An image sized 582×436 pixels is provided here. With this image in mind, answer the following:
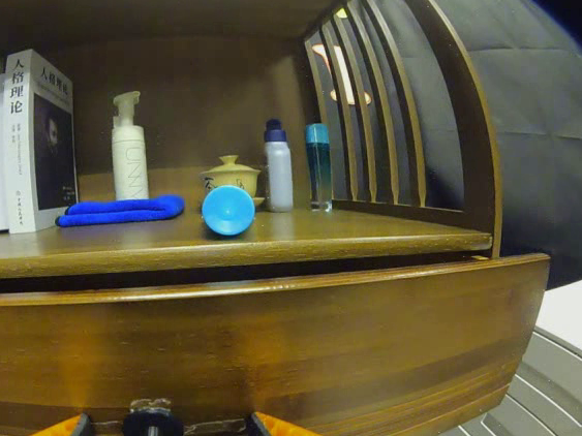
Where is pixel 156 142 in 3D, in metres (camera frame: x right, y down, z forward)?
(-0.202, -0.145, 0.500)

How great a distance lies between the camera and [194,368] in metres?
0.120

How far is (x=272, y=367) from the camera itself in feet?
0.433

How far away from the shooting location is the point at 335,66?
0.476 meters

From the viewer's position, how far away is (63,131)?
1.297 ft

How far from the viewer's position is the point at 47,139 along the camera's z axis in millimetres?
336

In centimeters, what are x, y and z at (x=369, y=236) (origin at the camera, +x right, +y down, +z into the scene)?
(5.2, 1.1, 21.9)

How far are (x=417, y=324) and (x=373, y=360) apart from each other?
0.100ft

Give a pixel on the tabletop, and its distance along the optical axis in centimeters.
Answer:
(157,249), 17.1 centimeters

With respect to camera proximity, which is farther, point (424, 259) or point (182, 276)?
point (424, 259)

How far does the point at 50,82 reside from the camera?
343 mm

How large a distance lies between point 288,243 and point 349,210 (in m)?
0.310

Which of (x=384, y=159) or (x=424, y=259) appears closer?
(x=424, y=259)

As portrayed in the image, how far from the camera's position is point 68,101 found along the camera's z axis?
0.421m

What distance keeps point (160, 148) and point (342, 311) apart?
1.505ft

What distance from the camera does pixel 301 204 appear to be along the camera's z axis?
22.24 inches

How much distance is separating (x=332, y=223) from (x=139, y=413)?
231 millimetres
